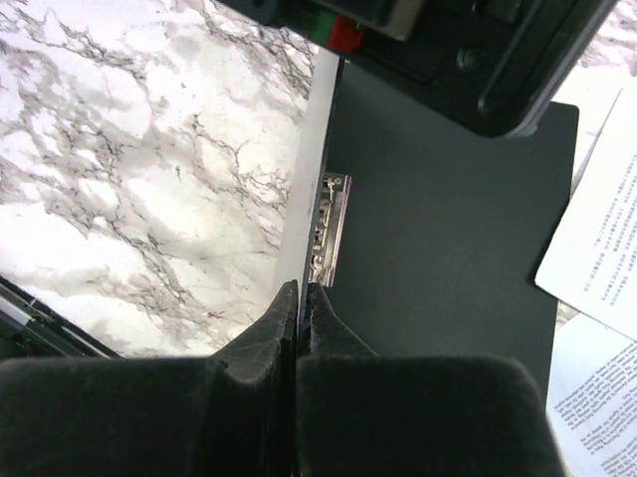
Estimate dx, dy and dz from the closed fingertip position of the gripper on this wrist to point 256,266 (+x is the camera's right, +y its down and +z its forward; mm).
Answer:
(-53, 3, 202)

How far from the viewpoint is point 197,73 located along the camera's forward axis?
1.211 ft

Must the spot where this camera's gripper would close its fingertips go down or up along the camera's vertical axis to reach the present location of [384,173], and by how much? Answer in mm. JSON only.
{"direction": "up", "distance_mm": 81}

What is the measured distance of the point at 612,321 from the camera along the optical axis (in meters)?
0.34

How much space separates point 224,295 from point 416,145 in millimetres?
220

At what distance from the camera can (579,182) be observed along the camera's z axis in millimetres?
354

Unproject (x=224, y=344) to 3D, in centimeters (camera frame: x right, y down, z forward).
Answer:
(-8.6, 9.1, 34.5)

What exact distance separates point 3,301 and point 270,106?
0.983 feet

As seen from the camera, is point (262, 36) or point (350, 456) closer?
point (350, 456)

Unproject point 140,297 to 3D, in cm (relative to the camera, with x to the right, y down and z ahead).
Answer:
(-16.3, 5.1, 34.9)

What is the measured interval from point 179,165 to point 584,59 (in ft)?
1.30

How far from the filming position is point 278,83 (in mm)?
367

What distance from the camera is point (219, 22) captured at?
1.227ft

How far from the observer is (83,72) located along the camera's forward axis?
14.58 inches

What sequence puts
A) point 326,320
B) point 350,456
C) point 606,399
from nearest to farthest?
1. point 350,456
2. point 326,320
3. point 606,399

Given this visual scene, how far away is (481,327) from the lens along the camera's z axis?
1.108ft

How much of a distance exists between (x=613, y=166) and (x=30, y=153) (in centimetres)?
54.4

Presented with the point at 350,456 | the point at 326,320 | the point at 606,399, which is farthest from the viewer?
the point at 606,399

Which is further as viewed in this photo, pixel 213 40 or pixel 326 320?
pixel 213 40

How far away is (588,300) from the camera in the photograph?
0.34 meters

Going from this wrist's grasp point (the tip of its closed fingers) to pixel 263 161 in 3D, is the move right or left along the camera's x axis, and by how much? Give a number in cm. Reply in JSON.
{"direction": "left", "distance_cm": 4.8}

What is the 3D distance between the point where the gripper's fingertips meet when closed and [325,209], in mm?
194

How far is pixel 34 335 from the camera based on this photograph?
1.119 ft

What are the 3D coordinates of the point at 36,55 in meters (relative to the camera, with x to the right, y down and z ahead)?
(-0.276, -0.180, 0.372)

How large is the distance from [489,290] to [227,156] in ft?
0.87

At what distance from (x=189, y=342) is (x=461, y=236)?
259 millimetres

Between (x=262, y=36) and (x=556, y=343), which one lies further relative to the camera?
(x=262, y=36)
